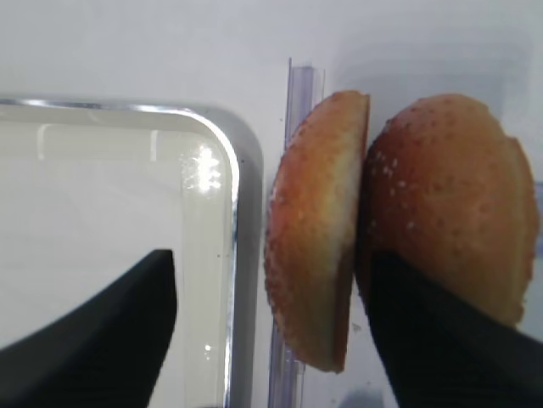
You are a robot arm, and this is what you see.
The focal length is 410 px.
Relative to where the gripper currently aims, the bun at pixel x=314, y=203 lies 11 mm right and 27 mm up.
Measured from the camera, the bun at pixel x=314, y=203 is 105 mm away.
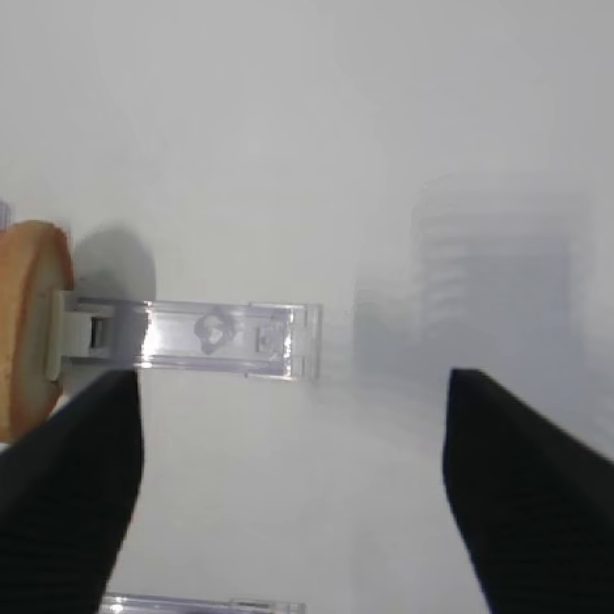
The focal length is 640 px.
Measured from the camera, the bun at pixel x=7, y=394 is 241 mm away.
